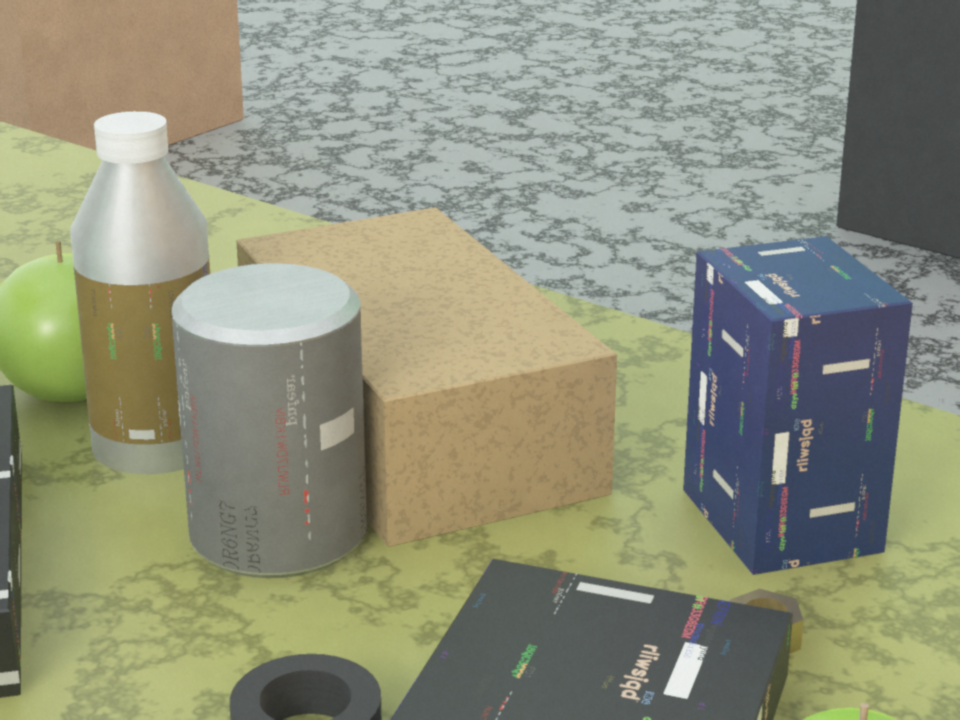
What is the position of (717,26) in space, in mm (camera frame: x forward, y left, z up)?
(4269, -550, 772)

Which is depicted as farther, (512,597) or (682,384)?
(682,384)

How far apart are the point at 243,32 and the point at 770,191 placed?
1.482 meters

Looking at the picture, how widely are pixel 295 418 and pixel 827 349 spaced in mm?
207

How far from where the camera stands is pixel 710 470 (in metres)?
0.774

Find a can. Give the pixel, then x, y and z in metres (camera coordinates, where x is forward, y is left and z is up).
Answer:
(271,418), at (0.708, 0.080, -0.022)

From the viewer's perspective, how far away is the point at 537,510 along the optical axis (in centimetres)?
79.1

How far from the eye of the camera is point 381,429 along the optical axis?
74.5 centimetres

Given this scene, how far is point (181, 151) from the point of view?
346.9cm

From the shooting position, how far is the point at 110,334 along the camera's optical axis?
794 millimetres

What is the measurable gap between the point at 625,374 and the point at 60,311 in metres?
0.275

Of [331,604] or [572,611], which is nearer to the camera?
[572,611]

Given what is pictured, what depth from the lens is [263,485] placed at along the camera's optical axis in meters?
0.721

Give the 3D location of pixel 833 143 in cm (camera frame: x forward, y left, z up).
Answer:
(351.7, -67.4, 41.3)

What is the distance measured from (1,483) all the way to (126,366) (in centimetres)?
8.6

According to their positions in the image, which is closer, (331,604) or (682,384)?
(331,604)

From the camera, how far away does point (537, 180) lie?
3.329 m

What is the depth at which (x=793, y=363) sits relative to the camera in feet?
2.323
